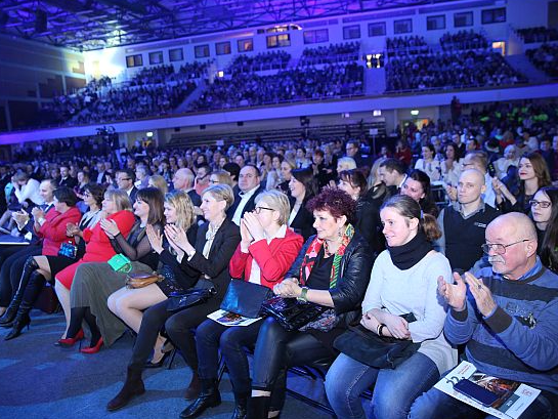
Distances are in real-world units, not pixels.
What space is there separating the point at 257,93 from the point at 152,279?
22689mm

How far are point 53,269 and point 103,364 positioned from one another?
4.24ft

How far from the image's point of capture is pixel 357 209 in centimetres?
387

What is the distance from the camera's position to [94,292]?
3.94 m

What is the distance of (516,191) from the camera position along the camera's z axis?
4.66 meters

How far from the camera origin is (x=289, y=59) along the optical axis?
1122 inches

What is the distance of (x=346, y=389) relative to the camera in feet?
7.60

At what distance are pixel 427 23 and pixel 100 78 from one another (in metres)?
23.5

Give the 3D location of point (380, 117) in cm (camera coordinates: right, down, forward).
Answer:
(572, -520, 2434)

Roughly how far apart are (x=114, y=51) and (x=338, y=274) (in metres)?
35.1

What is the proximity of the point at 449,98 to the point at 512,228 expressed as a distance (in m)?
21.2

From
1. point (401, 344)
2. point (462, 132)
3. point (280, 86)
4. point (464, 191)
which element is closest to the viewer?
point (401, 344)

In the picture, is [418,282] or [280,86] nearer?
[418,282]

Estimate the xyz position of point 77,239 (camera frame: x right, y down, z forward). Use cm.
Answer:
(-217, 32, 464)

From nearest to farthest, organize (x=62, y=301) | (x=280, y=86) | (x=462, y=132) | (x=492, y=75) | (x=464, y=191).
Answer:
(x=464, y=191)
(x=62, y=301)
(x=462, y=132)
(x=492, y=75)
(x=280, y=86)

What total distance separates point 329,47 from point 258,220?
89.2 feet

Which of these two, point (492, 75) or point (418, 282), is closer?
point (418, 282)

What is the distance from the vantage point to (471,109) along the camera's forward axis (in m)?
22.8

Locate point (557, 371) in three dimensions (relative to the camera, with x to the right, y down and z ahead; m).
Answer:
(1.32, 0.77, 2.06)

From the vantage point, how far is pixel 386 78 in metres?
23.9

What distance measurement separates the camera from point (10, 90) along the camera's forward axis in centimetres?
2821

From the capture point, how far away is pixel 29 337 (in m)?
4.42

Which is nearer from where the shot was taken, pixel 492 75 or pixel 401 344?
pixel 401 344
